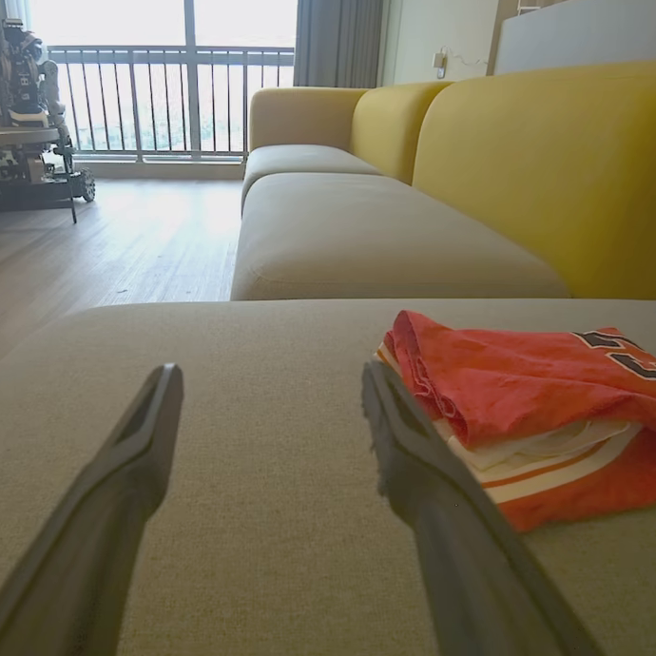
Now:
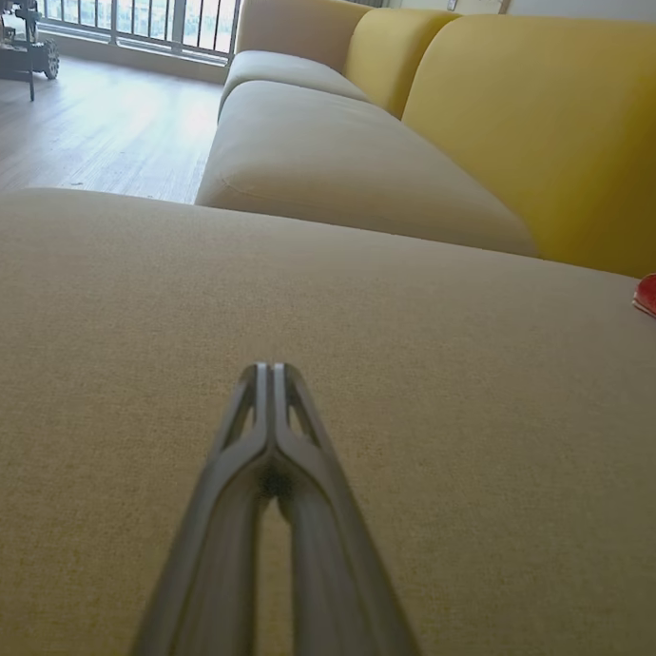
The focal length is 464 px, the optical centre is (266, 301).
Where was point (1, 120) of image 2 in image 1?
[50, 244]
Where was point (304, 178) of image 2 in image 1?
[328, 258]
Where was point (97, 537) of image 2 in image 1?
[185, 620]
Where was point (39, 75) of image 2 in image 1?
[79, 200]
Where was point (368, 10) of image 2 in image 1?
[364, 93]
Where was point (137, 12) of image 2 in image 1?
[157, 129]
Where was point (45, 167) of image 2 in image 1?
[92, 281]
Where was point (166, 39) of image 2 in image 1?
[186, 149]
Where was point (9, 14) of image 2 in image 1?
[47, 153]
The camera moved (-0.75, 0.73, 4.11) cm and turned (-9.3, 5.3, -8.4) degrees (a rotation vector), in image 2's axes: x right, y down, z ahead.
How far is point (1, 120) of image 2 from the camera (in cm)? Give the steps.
Match in image 1: (50, 244)
Lens distortion: small
With the camera's turn undone = (50, 244) rotated by (9.3, -5.3, 8.4) degrees = (3, 123)
Parallax in y = 123 − 120 = 3 px, too small to triangulate
Depth by eye ≈ 186.0 cm
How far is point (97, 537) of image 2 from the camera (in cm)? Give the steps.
Match in image 1: (185, 620)
Lens distortion: too large to triangulate
Depth by eye ≈ 20.2 cm
